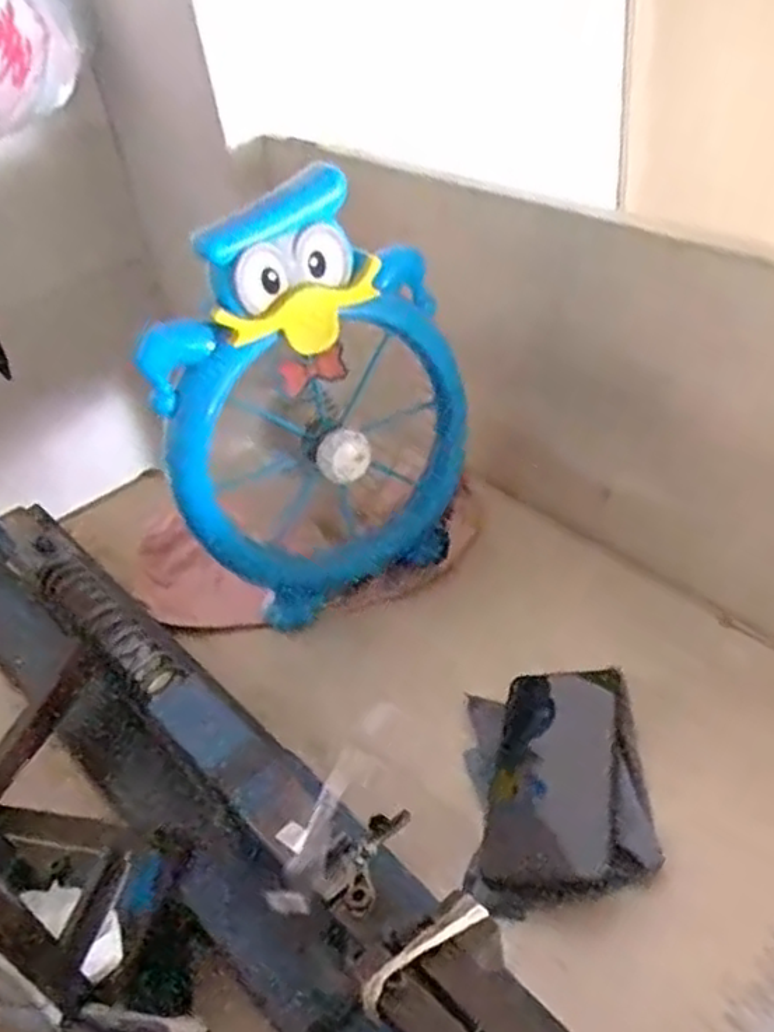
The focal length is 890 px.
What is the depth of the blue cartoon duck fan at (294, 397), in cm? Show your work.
Edges: (306, 167), (303, 628)
True span ≈ 33.0 cm
Span in the image = √((306 − 303)² + (628 − 167)²) = 461 px
Distance from the camera = focal length × true span ÷ span in the image = 890 × 33.0 ÷ 461 = 63.7 cm
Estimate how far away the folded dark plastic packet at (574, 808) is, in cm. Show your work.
Edges: (556, 672), (556, 905)
True span ≈ 14.5 cm
Span in the image = 905 − 672 = 233 px
Distance from the camera = focal length × true span ÷ span in the image = 890 × 14.5 ÷ 233 = 55.4 cm
